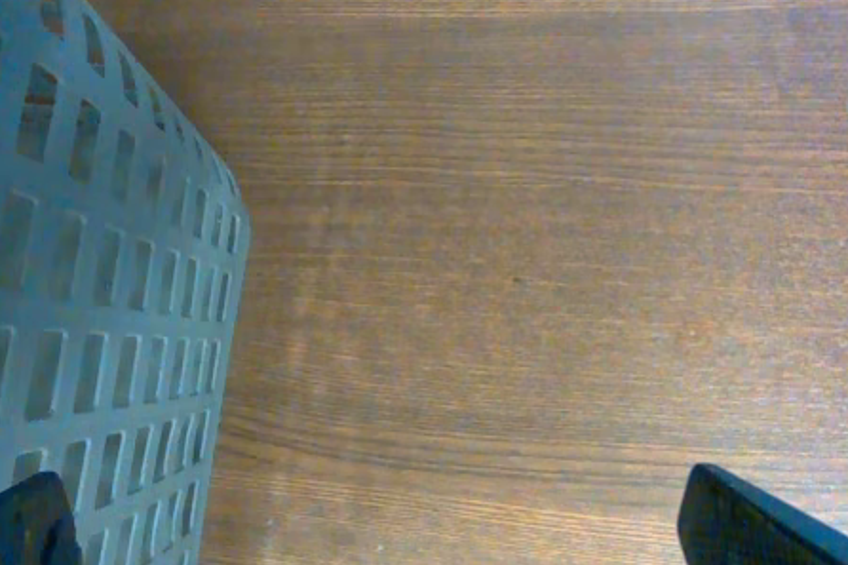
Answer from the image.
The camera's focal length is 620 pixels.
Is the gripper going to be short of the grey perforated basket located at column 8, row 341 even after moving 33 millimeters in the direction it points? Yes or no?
yes
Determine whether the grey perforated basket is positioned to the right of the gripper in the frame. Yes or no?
no
